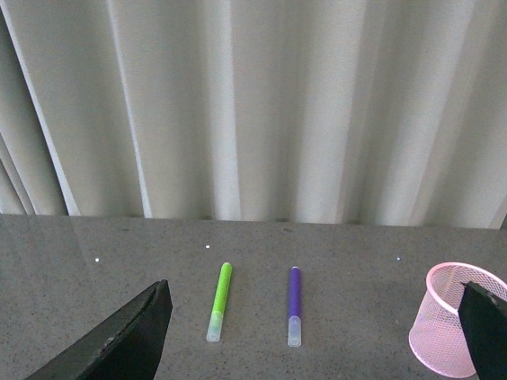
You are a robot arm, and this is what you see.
Q: How long is a straight line from the fingertips to the purple pen seen at (295, 303)?
A: roughly 38.2 centimeters
